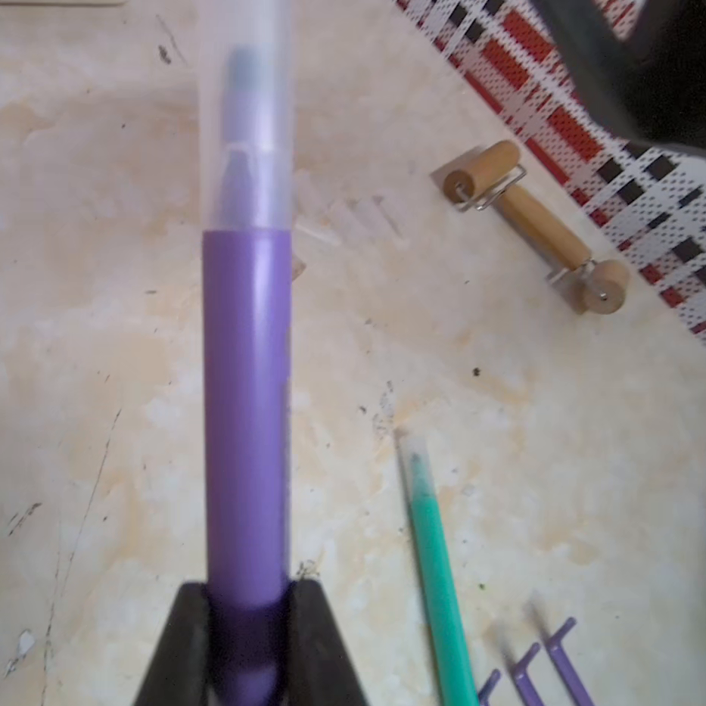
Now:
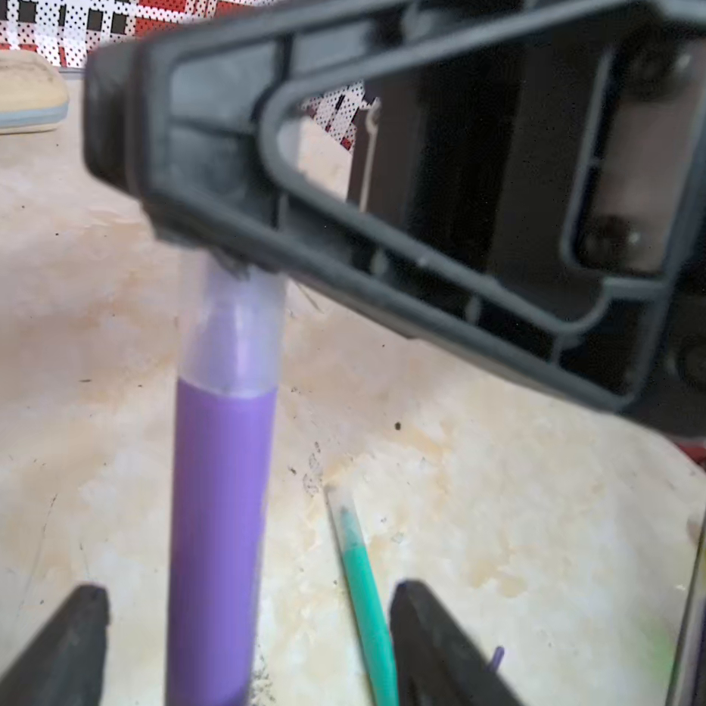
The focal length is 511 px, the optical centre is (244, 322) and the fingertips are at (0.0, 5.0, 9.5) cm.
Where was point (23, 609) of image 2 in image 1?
[86, 524]
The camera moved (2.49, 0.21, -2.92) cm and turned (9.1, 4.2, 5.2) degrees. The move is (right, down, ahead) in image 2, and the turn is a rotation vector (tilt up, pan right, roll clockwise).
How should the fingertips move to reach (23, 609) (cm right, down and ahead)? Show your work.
Same point in image 1: (86, 524)
Lens distortion: small, but non-square pixels can throw off triangulation
Estimated depth: about 23.3 cm
Right of the camera: about -10.1 cm
Down from the camera: about 12.3 cm
Offset = (right, down, depth) - fingertips = (-10.1, 12.3, 23.3) - (0.0, 5.0, 9.5) = (-10.1, 7.3, 13.8) cm
Between the fingers? no
